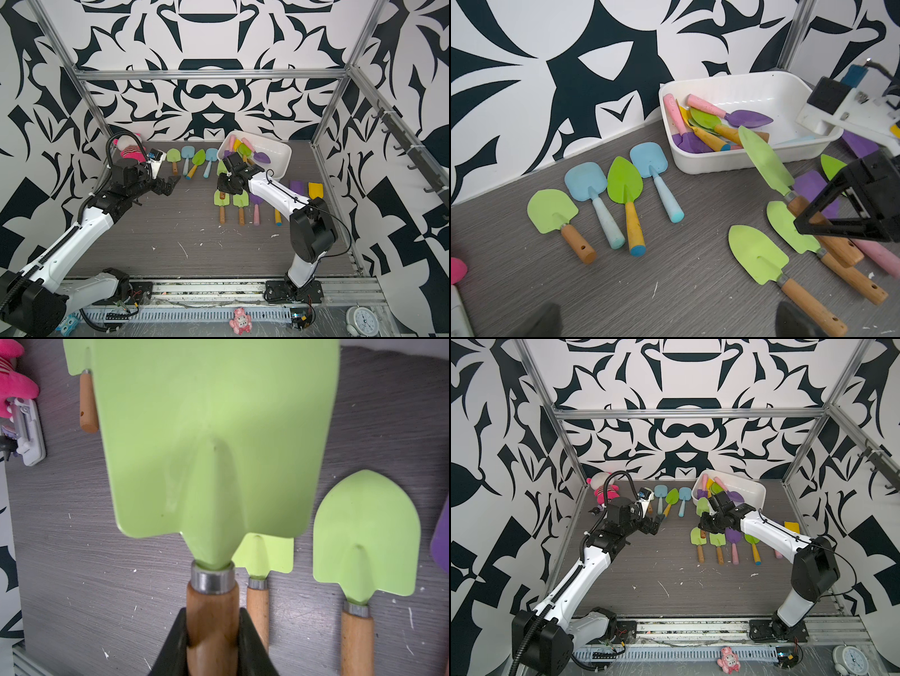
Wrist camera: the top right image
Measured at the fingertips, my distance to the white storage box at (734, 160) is 368 millimetres.
